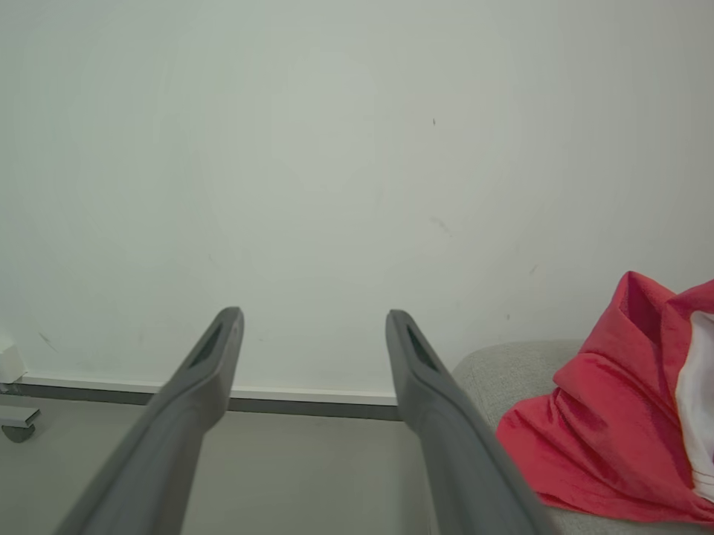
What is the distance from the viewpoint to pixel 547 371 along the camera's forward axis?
389 mm

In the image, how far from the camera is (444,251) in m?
0.658

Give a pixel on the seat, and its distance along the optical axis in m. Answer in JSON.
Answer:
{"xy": [512, 368], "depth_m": 0.409}

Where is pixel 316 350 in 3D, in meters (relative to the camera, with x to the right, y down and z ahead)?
(-0.087, 0.175, 0.744)

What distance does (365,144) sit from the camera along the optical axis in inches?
23.90

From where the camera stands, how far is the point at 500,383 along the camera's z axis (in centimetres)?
39.2

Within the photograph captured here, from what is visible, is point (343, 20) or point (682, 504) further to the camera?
point (343, 20)

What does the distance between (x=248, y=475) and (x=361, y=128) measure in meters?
0.664

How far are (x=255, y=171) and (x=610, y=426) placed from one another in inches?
23.05

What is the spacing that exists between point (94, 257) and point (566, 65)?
35.28 inches

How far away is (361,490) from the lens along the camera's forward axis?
0.627 metres

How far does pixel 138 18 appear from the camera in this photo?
56.1cm

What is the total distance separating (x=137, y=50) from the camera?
0.575m

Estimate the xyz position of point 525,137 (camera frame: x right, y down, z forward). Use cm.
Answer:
(25.5, -19.7, 59.2)

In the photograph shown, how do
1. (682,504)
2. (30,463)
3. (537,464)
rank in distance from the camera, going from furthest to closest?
1. (30,463)
2. (537,464)
3. (682,504)

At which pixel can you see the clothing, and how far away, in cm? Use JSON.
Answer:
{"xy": [646, 416], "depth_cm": 26.8}

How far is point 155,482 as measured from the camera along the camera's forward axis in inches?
2.19

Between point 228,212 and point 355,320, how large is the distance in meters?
0.319

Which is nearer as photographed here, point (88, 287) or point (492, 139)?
point (492, 139)
